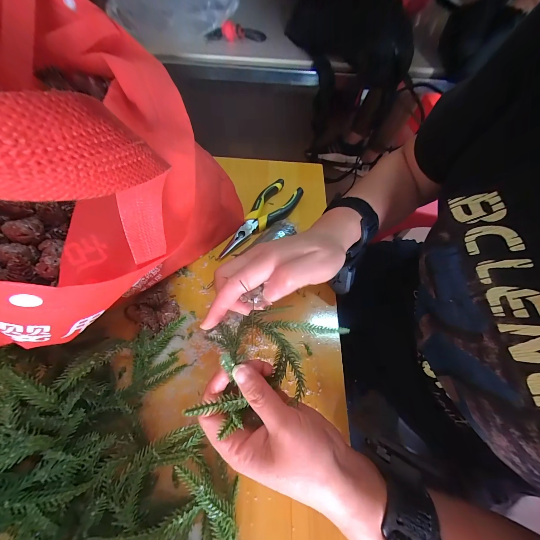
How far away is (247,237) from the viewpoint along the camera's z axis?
1.079 feet

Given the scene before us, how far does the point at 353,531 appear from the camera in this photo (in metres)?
0.153

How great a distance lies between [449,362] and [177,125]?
328 mm

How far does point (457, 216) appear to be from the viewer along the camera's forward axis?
0.641 ft

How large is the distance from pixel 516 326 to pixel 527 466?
85 mm

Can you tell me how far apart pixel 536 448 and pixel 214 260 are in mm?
312

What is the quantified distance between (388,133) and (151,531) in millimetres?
1324

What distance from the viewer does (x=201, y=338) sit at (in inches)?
10.51

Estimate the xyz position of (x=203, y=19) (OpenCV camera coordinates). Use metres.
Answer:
(-0.128, -0.479, 0.453)

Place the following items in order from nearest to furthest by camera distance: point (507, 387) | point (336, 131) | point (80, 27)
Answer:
point (507, 387) < point (80, 27) < point (336, 131)

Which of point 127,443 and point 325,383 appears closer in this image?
point 127,443

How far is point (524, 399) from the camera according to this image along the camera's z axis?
14.2 centimetres

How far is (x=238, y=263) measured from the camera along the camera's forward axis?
0.202 metres

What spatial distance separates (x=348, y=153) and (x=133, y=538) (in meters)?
1.276

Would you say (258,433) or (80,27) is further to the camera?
(80,27)

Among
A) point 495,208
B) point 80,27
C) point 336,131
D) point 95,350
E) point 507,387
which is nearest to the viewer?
point 507,387

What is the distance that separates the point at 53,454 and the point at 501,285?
13.77 inches

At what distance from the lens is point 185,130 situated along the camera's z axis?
23.3cm

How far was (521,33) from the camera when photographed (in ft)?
0.595

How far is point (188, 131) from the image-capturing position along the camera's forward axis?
233 mm

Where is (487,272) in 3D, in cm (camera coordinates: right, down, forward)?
(16.1, 0.2, 17.5)

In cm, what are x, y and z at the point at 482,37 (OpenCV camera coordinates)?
(37.8, -41.3, 42.1)

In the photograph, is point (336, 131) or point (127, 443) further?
point (336, 131)
